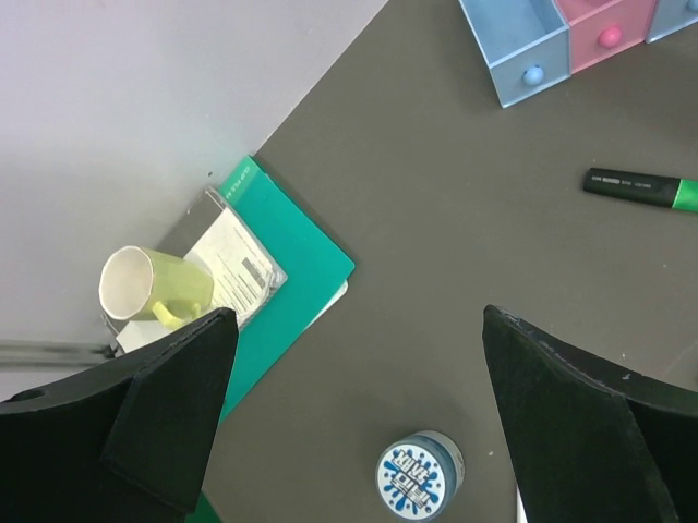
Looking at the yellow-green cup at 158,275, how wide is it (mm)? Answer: About 73 mm.
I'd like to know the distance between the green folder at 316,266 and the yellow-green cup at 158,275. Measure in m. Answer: Close to 0.176 m.
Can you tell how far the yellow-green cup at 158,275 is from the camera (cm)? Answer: The camera is 46.4 cm from the yellow-green cup at 158,275.
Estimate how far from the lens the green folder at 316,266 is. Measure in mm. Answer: It's 510 mm away.
